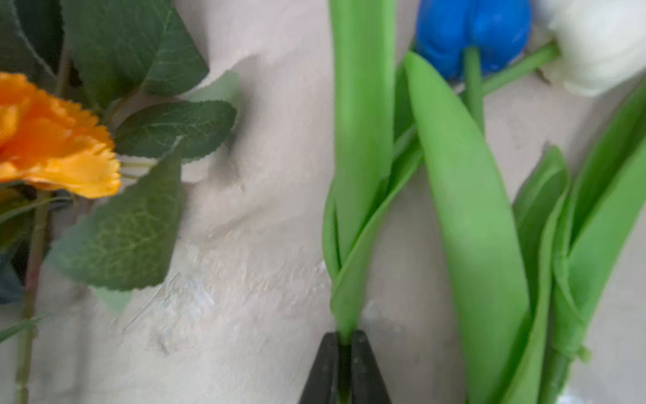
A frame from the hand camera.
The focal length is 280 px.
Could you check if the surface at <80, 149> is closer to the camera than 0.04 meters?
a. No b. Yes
a.
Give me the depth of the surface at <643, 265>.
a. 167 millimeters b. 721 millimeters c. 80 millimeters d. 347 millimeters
c.
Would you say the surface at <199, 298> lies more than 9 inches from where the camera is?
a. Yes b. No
b.
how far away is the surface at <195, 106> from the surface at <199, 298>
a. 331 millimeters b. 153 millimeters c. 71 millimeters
c.
